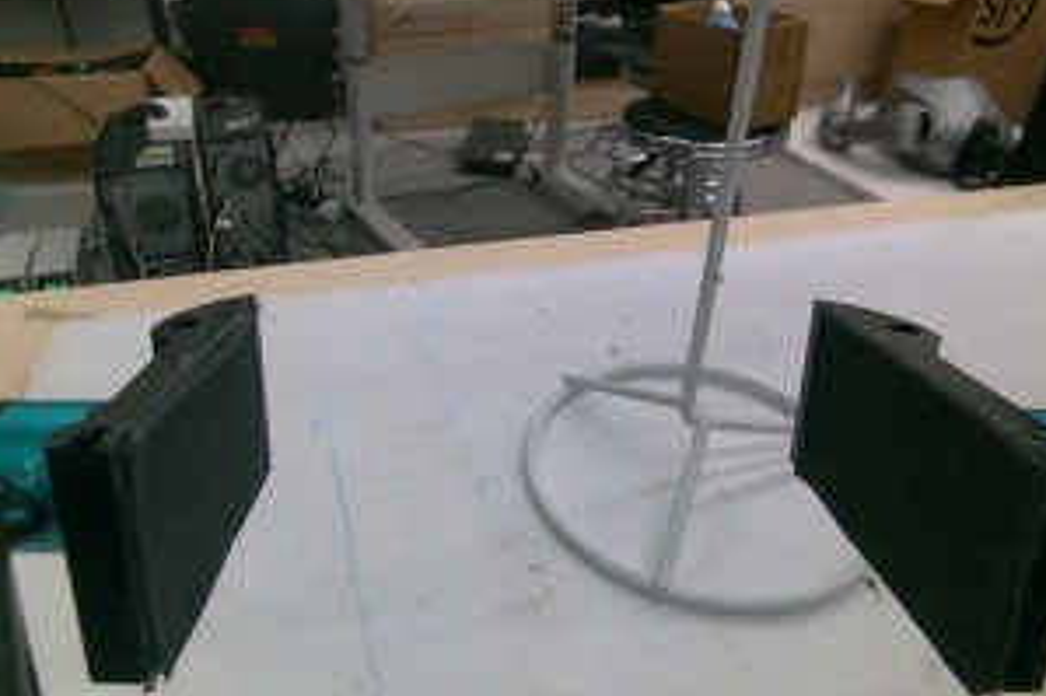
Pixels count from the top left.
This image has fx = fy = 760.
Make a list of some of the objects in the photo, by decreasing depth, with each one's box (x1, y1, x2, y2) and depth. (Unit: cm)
1. black power supply unit: [458, 119, 528, 175], 239.7 cm
2. cardboard box: [651, 0, 808, 129], 136.9 cm
3. round stool: [623, 98, 787, 220], 135.7 cm

